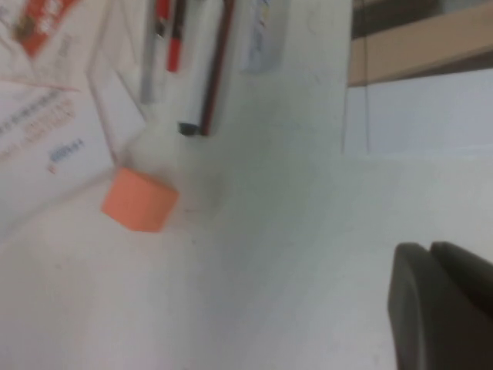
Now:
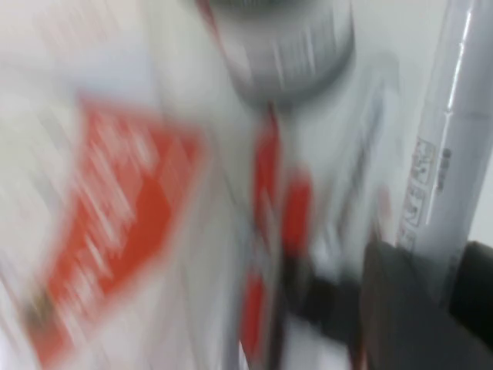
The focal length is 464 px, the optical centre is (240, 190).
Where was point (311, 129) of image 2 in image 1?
out of view
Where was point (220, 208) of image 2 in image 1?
out of view
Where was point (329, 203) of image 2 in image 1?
out of view
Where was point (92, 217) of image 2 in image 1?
out of view
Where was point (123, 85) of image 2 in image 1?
out of view
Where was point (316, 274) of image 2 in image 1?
out of view
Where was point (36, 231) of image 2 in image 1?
out of view
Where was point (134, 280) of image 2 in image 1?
out of view
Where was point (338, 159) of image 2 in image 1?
out of view
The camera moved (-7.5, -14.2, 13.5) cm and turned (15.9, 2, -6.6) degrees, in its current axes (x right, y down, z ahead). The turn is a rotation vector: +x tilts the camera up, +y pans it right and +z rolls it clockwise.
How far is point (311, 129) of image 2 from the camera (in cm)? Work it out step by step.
In image 1: out of view, so can't triangulate
Depth by eye: about 32.2 cm
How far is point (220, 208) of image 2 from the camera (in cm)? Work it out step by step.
In image 1: out of view, so can't triangulate
Depth by eye: about 32.2 cm
